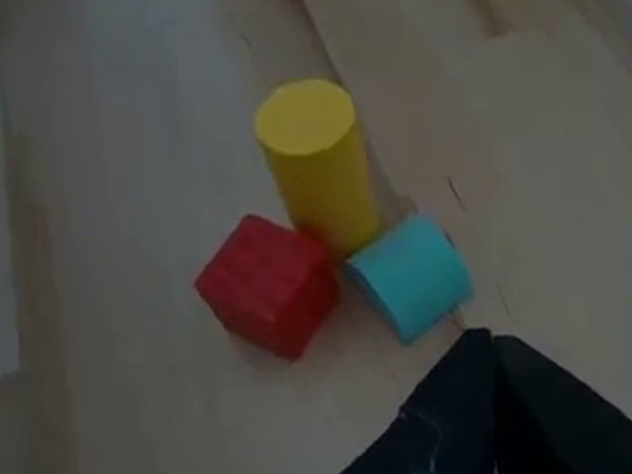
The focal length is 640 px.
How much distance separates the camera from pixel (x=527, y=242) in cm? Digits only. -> 22.3
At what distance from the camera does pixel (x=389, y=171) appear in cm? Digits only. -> 25.2
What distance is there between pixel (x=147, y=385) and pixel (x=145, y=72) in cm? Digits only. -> 15.0
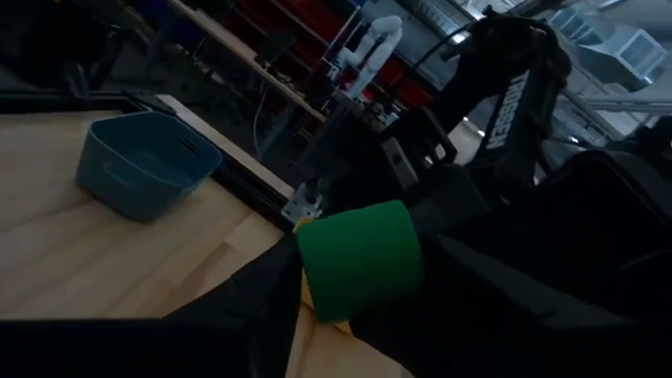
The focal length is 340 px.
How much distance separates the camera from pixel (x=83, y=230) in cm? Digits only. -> 28.9
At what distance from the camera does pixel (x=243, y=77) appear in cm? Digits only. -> 312.8
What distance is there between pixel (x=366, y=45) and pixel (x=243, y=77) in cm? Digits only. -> 128.5
